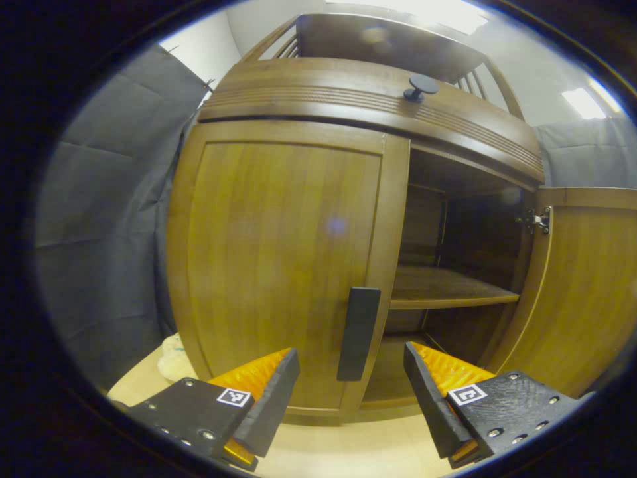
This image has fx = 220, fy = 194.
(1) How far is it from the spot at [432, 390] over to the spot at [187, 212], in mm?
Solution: 289 mm
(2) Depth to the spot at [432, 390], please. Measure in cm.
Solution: 7.0 cm
